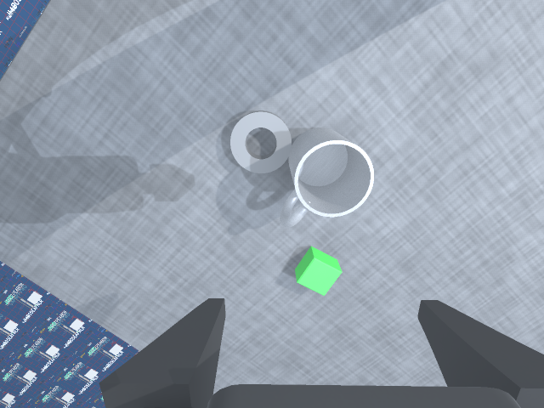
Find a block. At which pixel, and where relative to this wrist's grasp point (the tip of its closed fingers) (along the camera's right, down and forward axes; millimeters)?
(317, 271), offset (31, 34, 226)

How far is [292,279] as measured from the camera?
395 mm

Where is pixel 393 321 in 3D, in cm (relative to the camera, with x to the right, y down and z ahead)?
(16.2, 15.8, 42.0)

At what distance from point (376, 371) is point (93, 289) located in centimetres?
40.3

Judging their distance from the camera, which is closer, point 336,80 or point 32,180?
point 336,80

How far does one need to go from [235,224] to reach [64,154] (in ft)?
0.653

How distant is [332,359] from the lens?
44.2cm

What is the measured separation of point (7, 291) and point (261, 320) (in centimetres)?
151.7

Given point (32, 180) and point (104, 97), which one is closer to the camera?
point (104, 97)

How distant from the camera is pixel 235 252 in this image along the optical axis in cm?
38.2

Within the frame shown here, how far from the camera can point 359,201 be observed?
0.270m

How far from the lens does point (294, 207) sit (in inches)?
14.25

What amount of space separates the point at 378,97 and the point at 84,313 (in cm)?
44.4

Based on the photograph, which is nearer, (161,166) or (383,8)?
(383,8)

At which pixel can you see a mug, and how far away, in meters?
(326, 176), 0.345 meters

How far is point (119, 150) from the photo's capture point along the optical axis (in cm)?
33.7

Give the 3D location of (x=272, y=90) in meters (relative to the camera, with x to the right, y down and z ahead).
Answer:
(0.000, -0.115, 0.317)

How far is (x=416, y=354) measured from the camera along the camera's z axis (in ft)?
1.443

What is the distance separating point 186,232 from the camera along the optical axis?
0.371 meters
